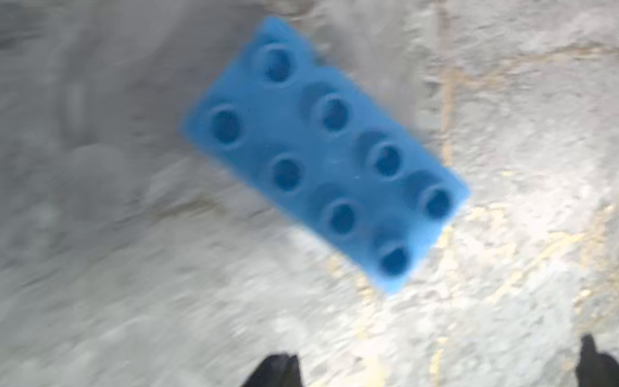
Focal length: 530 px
**How far away does the surface at (340,365) sit from the point where this was shot?
1) 16.0 centimetres
2) 4.3 centimetres
3) 30.8 centimetres
4) 8.3 centimetres**
1

**Straight-line distance, the surface at (290,119) to the surface at (419,73)?
1) 1.0 centimetres
2) 4.1 centimetres
3) 2.0 centimetres**
2

**What distance separates the surface at (429,82) from the surface at (340,365)?
1) 7.7 centimetres
2) 3.8 centimetres**
1

**Depth reading at the surface at (429,82)?
1) 13.9 centimetres
2) 7.8 centimetres**
1

**Find the distance between the surface at (419,73) and the camera.
1) 13.8 centimetres
2) 6.3 centimetres
3) 2.9 centimetres**
1

**What depth would a depth sensor at the camera report for the surface at (290,119)?
1) 12.0 centimetres
2) 25.8 centimetres**
1

